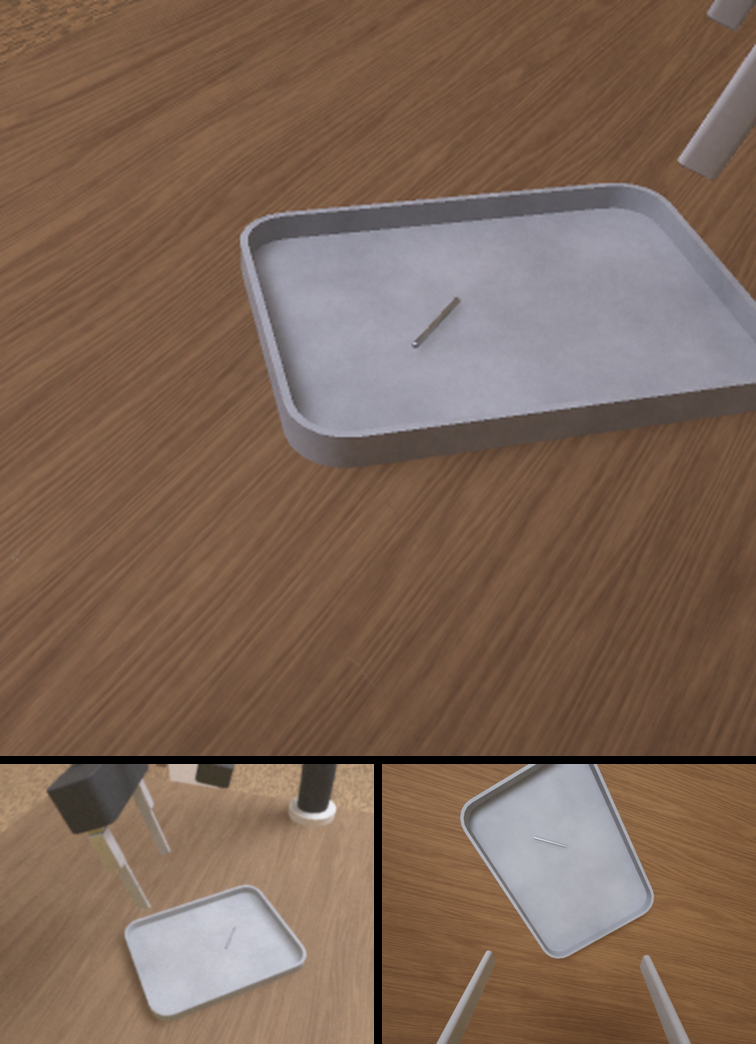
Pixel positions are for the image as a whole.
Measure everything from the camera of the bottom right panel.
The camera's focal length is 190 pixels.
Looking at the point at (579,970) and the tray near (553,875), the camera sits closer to the tray near (553,875).
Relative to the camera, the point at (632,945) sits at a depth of 287 mm.
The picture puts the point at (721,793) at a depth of 248 mm.
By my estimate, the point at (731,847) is 265 mm from the camera.
